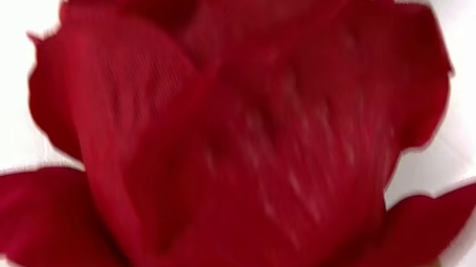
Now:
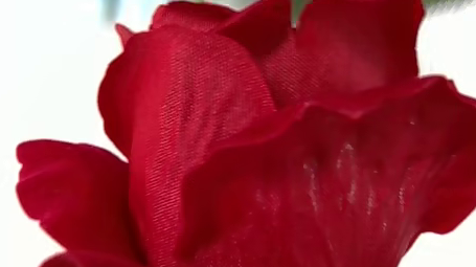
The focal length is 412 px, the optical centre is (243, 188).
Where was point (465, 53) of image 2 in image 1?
out of view
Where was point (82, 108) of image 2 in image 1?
out of view
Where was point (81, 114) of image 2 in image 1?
out of view
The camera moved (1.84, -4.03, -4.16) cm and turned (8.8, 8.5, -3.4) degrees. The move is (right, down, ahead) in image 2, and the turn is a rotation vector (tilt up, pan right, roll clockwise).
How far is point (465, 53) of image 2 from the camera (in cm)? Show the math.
Same point in image 1: out of view, so can't triangulate
Depth by eye ~ 21.6 cm
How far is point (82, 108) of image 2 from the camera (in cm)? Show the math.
Same point in image 1: out of view, so can't triangulate
Depth by eye ~ 17.3 cm
